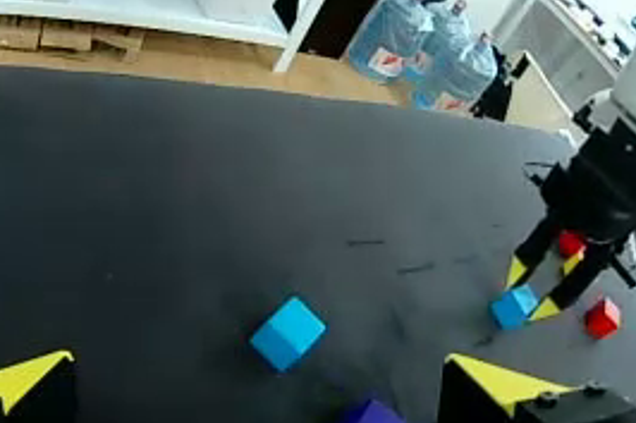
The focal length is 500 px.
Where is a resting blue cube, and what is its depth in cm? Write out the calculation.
Position in the image: (295, 328)
Edge pixels: (265, 358), (312, 311)
Size in pixels = √((312 − 265)² + (358 − 311)²) = 66 px
Physical size ≈ 4.2 cm
Distance = focal length × physical size / size in pixels = 500 × 4.2 / 66 = 31.8 cm
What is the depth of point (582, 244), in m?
0.529
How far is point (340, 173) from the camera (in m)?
0.462
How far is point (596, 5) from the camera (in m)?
2.440
